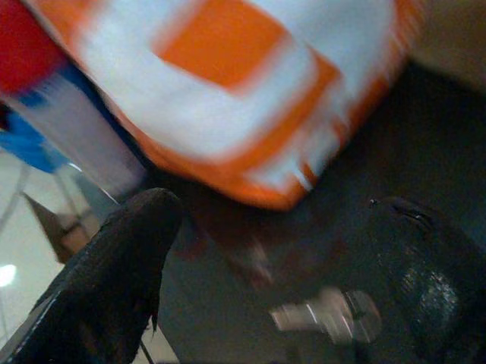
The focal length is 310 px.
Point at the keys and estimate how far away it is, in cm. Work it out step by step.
Pixel: (326, 316)
Opposite edges: (323, 332), (329, 287)
Size in pixels = √((329 - 323)² + (332 - 287)²) = 45 px
Physical size ≈ 3.3 cm
Depth = focal length · physical size / size in pixels = 310 · 3.3 / 45 = 22.7 cm
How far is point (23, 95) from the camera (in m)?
0.23
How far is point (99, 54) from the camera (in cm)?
16.9
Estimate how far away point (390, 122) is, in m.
0.31
